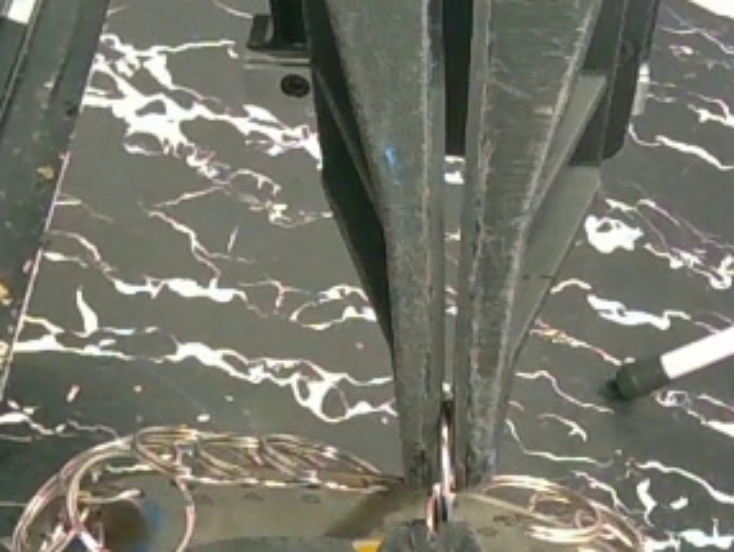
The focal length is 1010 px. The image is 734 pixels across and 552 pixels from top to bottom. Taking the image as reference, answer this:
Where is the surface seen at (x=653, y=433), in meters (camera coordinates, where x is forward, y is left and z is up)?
(0.512, -0.150, -0.082)

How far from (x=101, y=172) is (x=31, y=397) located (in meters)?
0.120

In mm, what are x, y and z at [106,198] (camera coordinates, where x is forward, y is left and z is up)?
(478, 119, 34)

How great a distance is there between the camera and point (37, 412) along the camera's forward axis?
1.350 feet

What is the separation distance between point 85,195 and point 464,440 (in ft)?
1.178

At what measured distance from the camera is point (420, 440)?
153mm

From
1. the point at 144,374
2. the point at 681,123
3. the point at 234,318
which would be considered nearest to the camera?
the point at 144,374

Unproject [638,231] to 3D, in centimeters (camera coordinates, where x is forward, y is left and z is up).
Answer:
(58.8, -15.9, 2.6)

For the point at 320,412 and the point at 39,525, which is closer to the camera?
the point at 39,525

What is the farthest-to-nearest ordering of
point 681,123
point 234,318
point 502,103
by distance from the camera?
point 681,123, point 234,318, point 502,103

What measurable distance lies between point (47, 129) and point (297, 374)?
166mm

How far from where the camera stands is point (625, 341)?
540 mm

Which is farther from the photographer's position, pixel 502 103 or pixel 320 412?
pixel 320 412

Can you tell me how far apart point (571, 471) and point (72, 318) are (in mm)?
242

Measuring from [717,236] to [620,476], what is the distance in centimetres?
19.5

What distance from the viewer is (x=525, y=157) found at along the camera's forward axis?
146 millimetres

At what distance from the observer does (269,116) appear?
538mm

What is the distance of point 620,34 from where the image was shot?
6.50 inches

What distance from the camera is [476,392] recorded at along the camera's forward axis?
149 millimetres

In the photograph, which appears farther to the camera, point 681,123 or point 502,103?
point 681,123

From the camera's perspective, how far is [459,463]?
15.4cm

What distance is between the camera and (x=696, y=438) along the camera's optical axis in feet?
1.707

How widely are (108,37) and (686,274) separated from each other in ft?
1.119
